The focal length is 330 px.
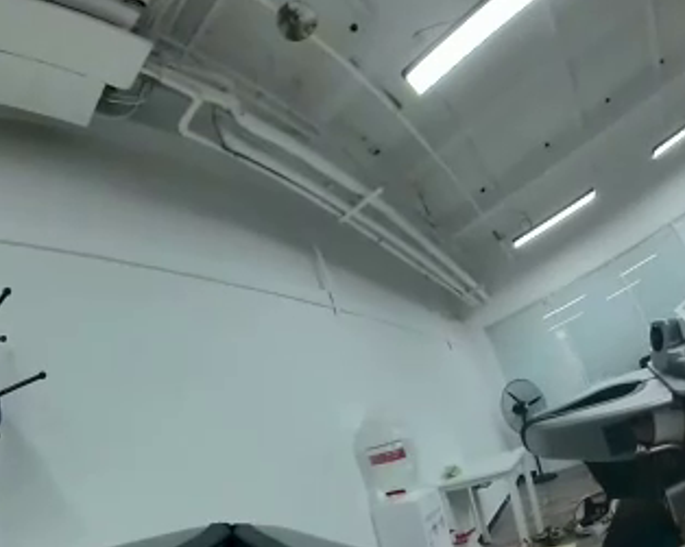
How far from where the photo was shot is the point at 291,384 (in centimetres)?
154.2

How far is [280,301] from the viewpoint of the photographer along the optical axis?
187.9 centimetres

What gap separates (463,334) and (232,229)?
3863 mm

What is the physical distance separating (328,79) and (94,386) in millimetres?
2588

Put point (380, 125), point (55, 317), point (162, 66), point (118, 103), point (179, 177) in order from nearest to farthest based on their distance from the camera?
point (55, 317), point (162, 66), point (118, 103), point (179, 177), point (380, 125)

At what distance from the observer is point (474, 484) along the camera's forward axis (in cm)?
194.5

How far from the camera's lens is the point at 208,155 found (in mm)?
2207

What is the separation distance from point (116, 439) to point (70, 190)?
1169 millimetres

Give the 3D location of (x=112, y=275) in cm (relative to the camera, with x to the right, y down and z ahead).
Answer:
(-89.2, -3.8, 110.9)

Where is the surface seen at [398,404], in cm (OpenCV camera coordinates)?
(43.2, 90.3, 230.0)

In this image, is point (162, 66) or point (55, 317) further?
point (162, 66)

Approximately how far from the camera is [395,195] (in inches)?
154.13

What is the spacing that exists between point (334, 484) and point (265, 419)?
0.50m

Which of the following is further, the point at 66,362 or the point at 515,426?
the point at 515,426

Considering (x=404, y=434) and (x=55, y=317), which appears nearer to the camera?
(x=55, y=317)

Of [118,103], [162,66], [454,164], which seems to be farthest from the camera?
[454,164]

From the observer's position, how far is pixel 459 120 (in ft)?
11.35

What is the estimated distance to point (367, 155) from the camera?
343.1 cm

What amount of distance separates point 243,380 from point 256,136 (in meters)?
1.26

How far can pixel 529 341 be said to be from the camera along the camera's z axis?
471.2 cm

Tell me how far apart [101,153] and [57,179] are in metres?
0.39

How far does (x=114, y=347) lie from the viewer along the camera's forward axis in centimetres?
94.1

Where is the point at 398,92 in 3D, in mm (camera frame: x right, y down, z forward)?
(533, -1557, 2944)
